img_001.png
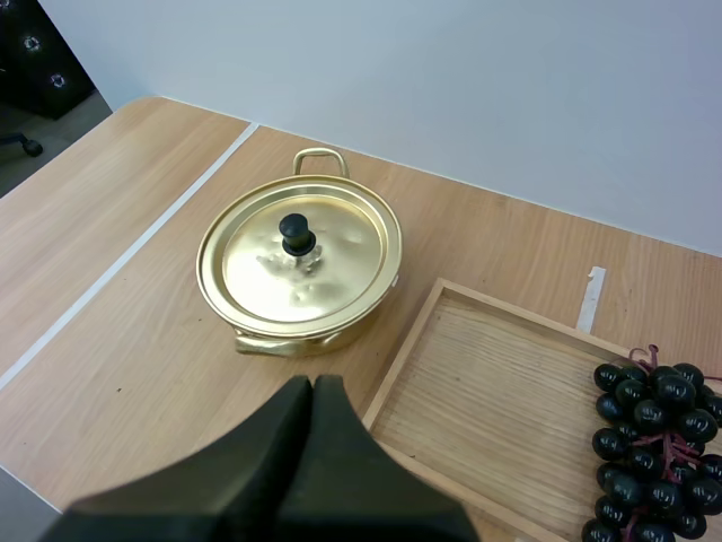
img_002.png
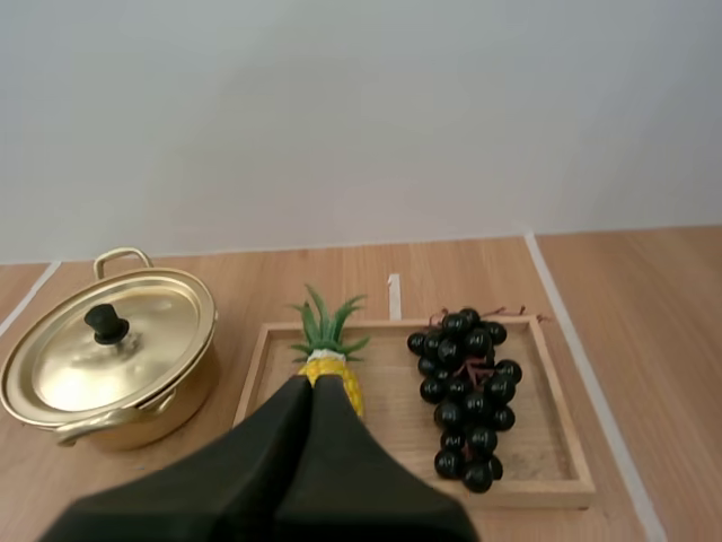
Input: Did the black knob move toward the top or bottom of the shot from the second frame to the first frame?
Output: Top.
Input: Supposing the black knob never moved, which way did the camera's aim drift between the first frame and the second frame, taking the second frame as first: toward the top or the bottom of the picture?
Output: The bottom.
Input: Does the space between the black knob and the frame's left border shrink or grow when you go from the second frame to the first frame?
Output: Grow.
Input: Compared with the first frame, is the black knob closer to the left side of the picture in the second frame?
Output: Yes.
